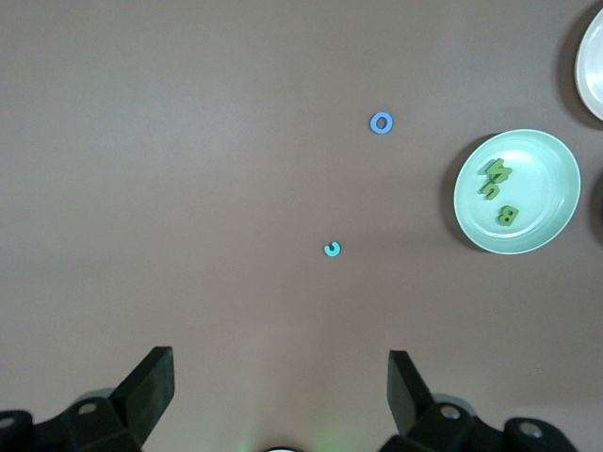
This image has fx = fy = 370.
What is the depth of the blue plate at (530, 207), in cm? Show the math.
True span ≈ 19.3 cm
Edge pixels: (454, 191), (579, 191)
Apparent span = 579 - 454 = 125 px
Distance from the camera = focal length * true span / apparent span = 370 * 19.3 / 125 = 57.1 cm
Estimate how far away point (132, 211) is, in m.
0.611
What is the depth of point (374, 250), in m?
0.622
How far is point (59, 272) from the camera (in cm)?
63.7
